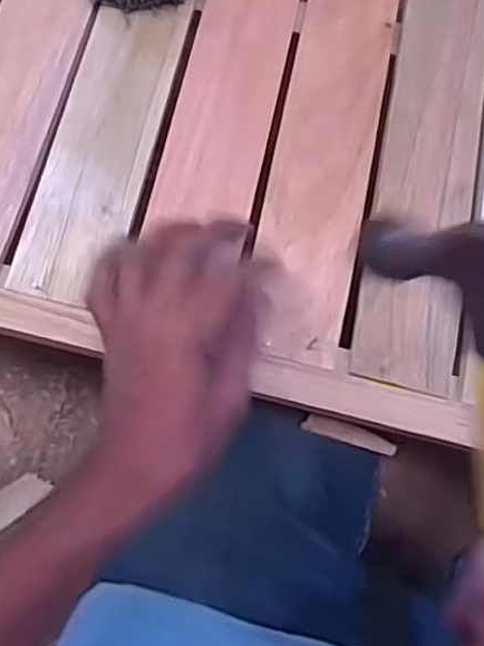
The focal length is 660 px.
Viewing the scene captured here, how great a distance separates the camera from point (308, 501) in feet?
1.82

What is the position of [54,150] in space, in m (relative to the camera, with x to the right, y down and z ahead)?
(-0.136, -0.127, 0.460)

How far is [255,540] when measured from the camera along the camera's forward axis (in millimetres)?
557

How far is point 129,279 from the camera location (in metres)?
0.41

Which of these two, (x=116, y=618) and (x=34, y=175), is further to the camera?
(x=116, y=618)

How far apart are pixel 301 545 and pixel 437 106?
347 mm

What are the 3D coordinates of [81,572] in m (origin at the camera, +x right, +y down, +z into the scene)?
(-0.081, 0.119, 0.368)

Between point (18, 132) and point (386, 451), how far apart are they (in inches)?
14.90

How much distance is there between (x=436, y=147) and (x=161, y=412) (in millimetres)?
276

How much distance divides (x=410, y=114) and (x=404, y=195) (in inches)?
2.51

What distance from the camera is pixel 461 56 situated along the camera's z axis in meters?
0.49

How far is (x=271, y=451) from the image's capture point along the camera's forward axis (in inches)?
21.86

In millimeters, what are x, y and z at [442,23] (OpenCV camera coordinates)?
(158, -236, 488)

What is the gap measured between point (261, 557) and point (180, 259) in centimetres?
26.4

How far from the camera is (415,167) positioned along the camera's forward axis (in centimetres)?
47.6

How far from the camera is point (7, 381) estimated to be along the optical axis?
2.656 ft

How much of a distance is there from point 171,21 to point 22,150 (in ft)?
0.49

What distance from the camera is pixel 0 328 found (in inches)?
17.72

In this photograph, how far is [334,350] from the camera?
0.46 metres
